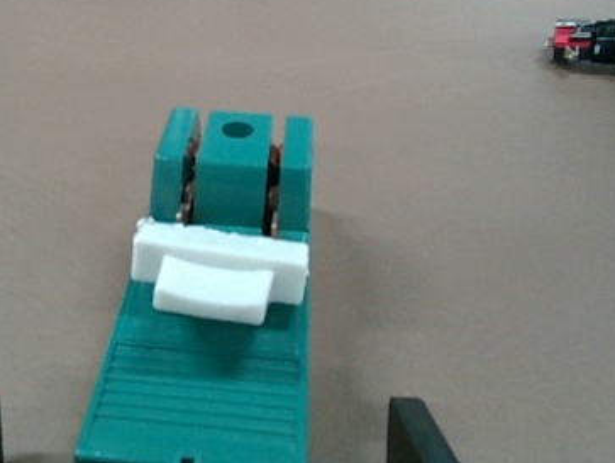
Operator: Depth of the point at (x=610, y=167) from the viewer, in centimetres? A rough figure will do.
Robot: 27
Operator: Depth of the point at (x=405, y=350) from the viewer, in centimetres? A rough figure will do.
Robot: 19
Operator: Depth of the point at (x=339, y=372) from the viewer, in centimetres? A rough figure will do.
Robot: 18
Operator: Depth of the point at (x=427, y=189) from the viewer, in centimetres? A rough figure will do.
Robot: 25
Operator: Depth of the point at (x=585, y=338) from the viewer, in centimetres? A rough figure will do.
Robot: 19
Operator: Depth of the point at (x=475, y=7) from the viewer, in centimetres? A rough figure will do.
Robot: 40
